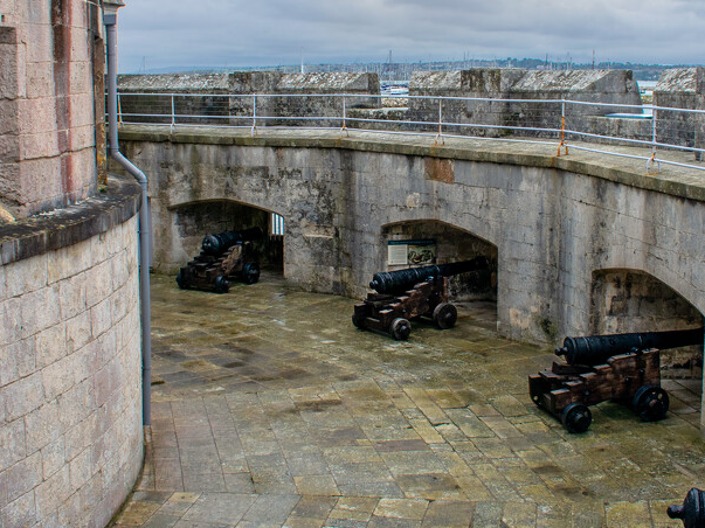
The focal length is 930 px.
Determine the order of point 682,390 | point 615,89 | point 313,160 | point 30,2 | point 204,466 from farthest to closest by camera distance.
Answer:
point 313,160
point 615,89
point 682,390
point 204,466
point 30,2

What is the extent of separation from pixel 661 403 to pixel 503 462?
191 cm

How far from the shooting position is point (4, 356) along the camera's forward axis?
18.8 feet

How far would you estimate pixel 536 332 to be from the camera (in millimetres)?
11469

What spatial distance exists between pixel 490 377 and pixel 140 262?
3.98m

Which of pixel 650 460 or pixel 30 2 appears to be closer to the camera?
pixel 30 2

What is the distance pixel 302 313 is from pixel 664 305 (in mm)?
5009

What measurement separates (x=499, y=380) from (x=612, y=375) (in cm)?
163

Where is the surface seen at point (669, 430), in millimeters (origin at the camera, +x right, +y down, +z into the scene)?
(2976, 1559, 8792)

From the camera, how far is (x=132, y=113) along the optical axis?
1700cm

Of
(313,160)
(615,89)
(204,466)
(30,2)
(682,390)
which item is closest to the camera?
(30,2)

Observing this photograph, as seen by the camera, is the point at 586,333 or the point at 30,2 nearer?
the point at 30,2

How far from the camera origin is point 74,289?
6.46 meters

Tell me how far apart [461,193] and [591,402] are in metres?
4.14

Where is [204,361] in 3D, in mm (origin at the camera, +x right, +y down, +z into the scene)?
(-1744, 1141, 10994)

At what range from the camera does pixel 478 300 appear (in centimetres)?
1380

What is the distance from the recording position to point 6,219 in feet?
19.7

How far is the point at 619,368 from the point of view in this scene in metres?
8.88

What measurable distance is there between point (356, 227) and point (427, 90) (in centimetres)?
228

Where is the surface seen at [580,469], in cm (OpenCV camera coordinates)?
(193, 173, 794)

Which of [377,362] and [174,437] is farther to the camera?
[377,362]

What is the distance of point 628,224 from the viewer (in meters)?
9.62

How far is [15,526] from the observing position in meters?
5.87
